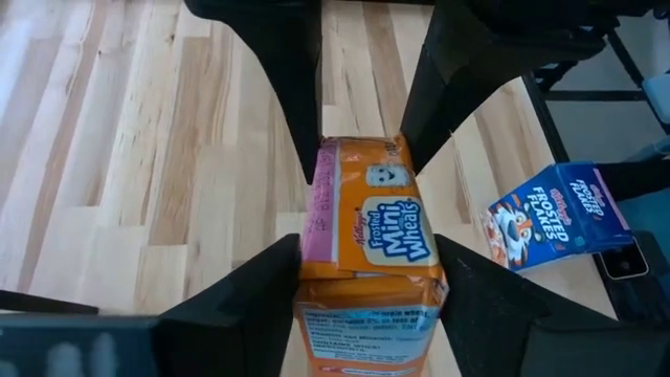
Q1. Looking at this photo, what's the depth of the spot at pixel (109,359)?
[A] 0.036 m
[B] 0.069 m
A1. [A] 0.036 m

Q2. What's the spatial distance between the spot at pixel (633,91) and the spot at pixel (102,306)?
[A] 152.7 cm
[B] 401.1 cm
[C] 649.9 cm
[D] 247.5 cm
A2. [D] 247.5 cm

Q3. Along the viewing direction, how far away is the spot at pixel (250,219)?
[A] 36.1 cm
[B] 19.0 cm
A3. [A] 36.1 cm

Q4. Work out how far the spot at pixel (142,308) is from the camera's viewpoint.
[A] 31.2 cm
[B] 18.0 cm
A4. [A] 31.2 cm

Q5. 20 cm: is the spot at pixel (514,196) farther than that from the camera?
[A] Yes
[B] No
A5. [A] Yes

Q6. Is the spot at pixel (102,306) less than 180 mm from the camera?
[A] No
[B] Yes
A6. [A] No

